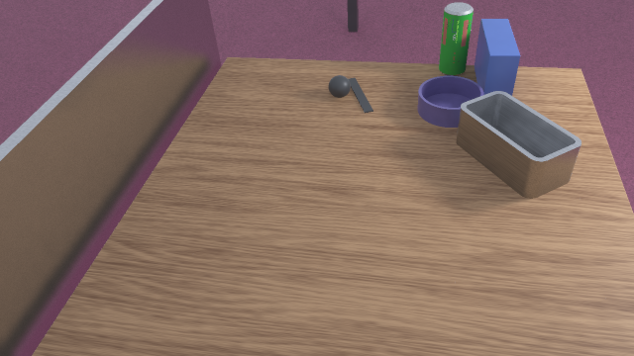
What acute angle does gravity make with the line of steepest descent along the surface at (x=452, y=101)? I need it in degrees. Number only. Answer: 90
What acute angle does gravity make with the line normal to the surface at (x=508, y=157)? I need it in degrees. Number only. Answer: 90
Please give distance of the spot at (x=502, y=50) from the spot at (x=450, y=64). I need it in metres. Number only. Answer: 0.140
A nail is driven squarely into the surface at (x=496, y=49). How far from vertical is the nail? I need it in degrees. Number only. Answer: 0
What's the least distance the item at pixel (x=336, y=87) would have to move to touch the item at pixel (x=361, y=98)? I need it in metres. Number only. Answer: 0.013
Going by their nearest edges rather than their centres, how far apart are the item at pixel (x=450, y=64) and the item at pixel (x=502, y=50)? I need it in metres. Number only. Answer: 0.019
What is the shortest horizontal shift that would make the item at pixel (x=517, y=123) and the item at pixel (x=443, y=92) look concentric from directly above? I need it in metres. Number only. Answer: 0.166
